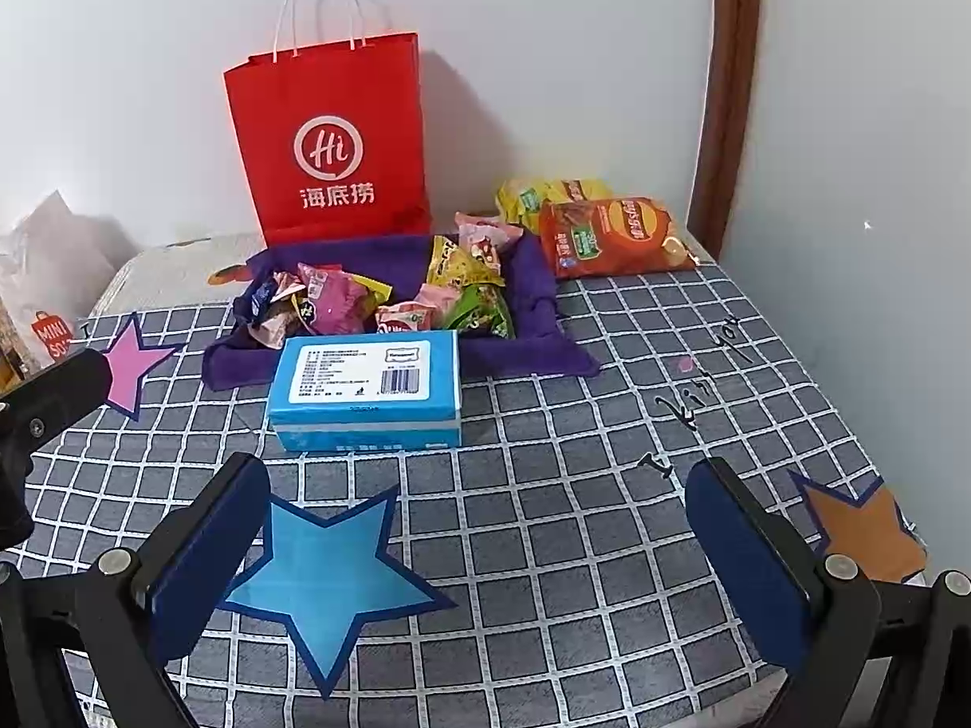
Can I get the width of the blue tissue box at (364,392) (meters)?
0.099 meters, roughly.
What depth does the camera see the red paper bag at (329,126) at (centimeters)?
Depth: 52.3 centimeters.
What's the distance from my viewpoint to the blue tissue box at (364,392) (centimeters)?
Close to 37.2 centimeters.
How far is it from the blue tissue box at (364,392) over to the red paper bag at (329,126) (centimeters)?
Roughly 33.0 centimeters in a straight line.
